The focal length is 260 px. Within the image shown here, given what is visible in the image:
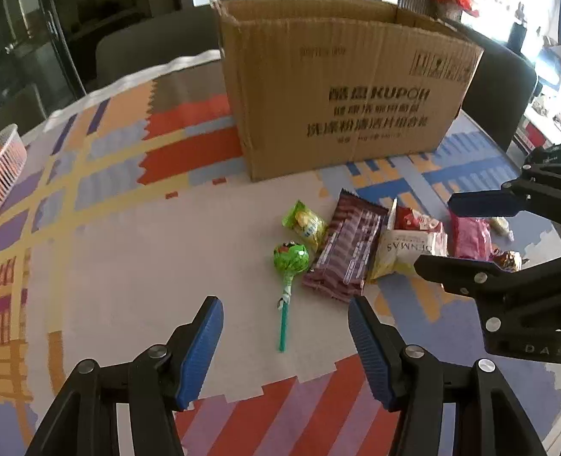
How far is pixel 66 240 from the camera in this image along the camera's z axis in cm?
21.6

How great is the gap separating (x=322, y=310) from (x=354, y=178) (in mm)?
135

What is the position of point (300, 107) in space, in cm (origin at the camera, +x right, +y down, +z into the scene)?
(1.4, -9.1, 18.2)

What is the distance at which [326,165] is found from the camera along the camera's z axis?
0.250m

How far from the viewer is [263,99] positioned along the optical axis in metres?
0.169

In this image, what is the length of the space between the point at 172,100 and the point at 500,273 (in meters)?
0.442

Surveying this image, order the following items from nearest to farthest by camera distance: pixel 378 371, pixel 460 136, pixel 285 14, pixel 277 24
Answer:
pixel 378 371
pixel 277 24
pixel 285 14
pixel 460 136

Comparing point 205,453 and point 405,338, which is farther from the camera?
point 405,338

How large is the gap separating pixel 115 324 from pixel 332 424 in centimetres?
18.1

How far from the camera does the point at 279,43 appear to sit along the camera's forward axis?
0.133m

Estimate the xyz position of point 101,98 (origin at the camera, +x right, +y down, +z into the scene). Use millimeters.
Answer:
(-380, -277, 407)

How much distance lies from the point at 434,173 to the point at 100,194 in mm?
384

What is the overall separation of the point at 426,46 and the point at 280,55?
11.8cm

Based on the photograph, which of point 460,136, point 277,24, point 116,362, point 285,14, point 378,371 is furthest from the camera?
point 460,136

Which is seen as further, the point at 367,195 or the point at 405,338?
the point at 367,195

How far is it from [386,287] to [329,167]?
0.131 meters

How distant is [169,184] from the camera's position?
250mm

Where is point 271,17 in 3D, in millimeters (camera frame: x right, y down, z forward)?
(-11, -232, 218)

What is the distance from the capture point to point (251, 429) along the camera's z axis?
13.4cm

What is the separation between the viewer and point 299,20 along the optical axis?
0.122 m

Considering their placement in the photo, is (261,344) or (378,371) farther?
(261,344)

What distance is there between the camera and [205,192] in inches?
9.50

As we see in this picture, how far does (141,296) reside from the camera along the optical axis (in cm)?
18.6
